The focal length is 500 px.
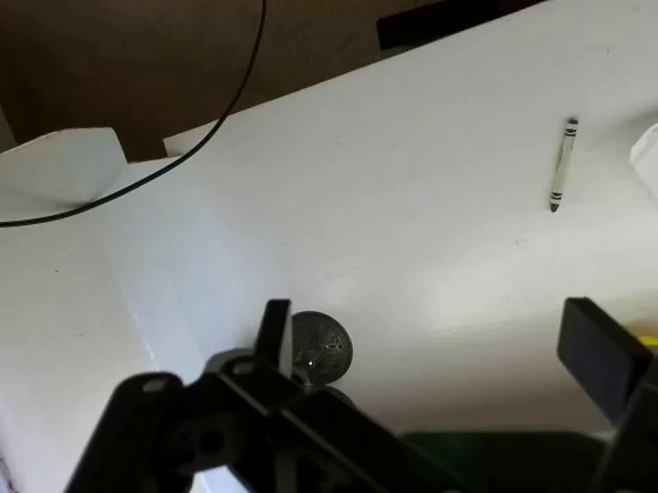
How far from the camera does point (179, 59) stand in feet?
4.384

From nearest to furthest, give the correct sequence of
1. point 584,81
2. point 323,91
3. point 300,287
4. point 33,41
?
point 584,81
point 323,91
point 300,287
point 33,41

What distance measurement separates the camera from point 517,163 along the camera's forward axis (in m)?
0.494

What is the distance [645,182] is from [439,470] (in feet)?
1.628

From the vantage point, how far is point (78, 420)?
656 mm

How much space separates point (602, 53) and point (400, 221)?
0.787 feet

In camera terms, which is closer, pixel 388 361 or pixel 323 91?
pixel 323 91

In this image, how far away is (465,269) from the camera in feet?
1.772

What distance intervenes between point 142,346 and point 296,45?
907mm

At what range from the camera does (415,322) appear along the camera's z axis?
575 mm

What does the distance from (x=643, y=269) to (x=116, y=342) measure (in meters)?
0.589

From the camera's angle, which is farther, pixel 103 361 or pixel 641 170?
pixel 103 361

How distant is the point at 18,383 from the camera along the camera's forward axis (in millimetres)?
657

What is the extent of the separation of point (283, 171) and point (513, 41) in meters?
0.262

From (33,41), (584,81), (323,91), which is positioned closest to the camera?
(584,81)

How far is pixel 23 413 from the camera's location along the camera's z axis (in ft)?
2.202

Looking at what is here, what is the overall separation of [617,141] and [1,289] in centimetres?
70.1

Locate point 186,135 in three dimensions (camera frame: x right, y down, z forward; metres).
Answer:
(-0.161, -0.126, 0.573)

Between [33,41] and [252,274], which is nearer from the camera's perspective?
[252,274]

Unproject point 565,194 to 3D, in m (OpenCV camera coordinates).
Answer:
(0.231, -0.051, 0.492)

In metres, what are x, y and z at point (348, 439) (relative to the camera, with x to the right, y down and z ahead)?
(0.003, 0.033, 0.084)

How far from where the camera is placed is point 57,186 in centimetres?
56.5

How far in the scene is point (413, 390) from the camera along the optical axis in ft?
1.979
